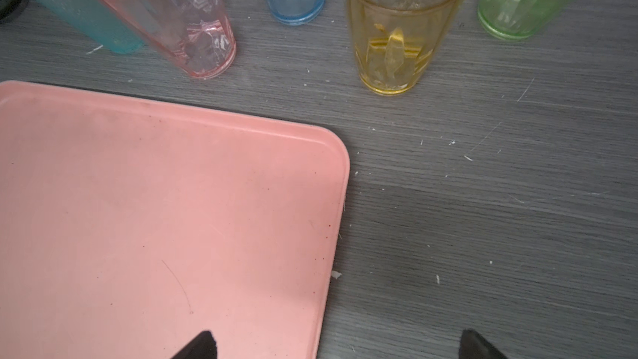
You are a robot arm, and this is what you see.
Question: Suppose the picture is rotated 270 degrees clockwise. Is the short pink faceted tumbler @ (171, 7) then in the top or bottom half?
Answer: bottom

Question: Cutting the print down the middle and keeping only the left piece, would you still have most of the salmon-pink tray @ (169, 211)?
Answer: yes

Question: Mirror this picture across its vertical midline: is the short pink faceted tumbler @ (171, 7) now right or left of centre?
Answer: right

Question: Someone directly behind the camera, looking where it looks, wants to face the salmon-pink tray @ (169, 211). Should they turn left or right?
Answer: left

